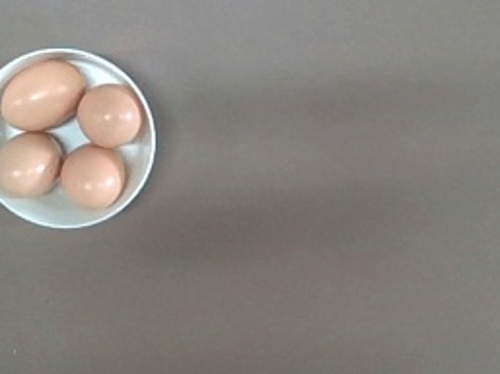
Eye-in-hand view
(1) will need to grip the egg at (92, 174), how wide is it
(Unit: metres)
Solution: 0.043
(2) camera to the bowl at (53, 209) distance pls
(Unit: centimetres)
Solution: 50.5
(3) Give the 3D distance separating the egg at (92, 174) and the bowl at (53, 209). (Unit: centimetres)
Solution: 3.9
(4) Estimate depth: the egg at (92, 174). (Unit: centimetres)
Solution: 49.2
